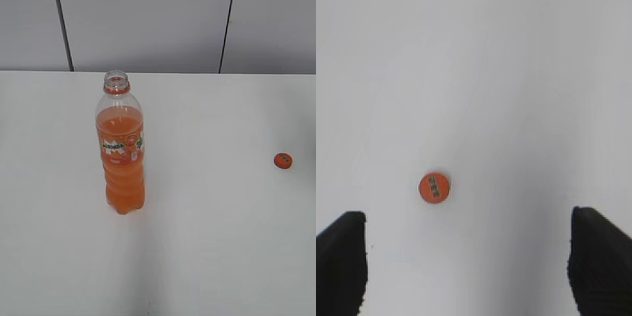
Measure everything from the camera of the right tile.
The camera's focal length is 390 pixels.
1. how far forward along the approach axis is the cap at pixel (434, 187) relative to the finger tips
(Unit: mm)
About 230 millimetres, forward only.
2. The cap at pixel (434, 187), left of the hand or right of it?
It's left for the cap at pixel (434, 187).
